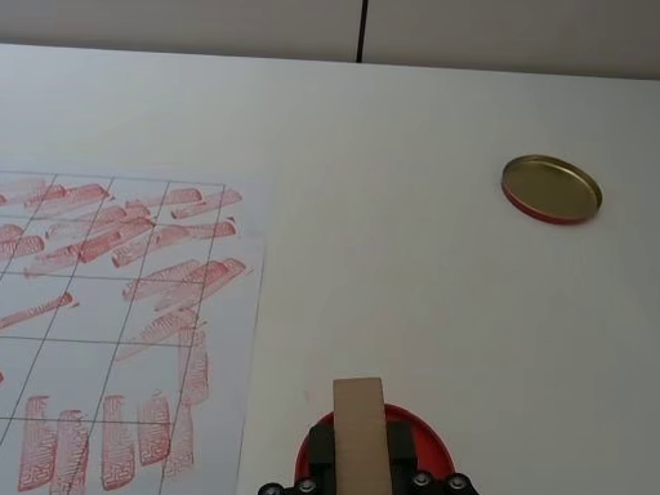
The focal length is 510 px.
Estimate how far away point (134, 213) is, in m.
0.28
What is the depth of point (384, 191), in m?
0.32
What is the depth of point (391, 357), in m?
0.24
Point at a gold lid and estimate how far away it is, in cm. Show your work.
Pixel: (553, 188)
Edges: (502, 170), (598, 209)
Apparent size = √((598 − 502)² + (209 − 170)²) = 104 px
Real size ≈ 6.6 cm
Depth = focal length × real size ÷ apparent size = 510 × 6.6 ÷ 104 = 32.4 cm
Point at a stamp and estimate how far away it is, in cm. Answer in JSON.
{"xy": [361, 450], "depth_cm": 16.0}
